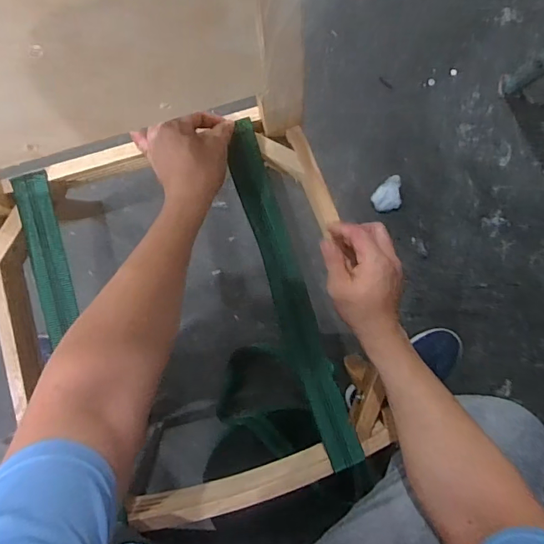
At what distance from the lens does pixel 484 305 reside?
1.01m

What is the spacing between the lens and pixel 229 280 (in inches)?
38.33

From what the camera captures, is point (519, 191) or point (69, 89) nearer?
point (69, 89)

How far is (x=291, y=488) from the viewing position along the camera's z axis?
570 mm

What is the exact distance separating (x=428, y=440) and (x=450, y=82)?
82.7 cm

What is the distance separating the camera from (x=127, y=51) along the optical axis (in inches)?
14.14

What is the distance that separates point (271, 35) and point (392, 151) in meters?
0.66

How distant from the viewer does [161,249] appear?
16.99 inches

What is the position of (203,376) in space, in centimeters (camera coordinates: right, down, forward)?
(-15.5, 23.6, 98.8)

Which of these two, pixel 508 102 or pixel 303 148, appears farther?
pixel 508 102

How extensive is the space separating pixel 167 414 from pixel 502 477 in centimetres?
74.0

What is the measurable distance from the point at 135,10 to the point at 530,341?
1070mm

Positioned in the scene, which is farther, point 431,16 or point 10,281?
point 431,16

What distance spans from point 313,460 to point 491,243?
68.6 centimetres

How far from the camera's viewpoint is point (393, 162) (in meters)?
0.98

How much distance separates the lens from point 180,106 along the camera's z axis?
44.3cm

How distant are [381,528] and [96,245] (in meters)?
0.76

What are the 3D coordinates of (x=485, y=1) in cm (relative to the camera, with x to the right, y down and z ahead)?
(47.7, -60.2, 97.2)

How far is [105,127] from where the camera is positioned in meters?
0.44

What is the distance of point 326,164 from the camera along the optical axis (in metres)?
0.99

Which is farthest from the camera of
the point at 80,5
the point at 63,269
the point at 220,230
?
the point at 220,230

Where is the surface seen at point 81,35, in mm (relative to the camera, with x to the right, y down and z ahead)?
(-143, -178, 328)

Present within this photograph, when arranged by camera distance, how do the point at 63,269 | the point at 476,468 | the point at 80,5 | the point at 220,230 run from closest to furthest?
the point at 80,5 → the point at 476,468 → the point at 63,269 → the point at 220,230
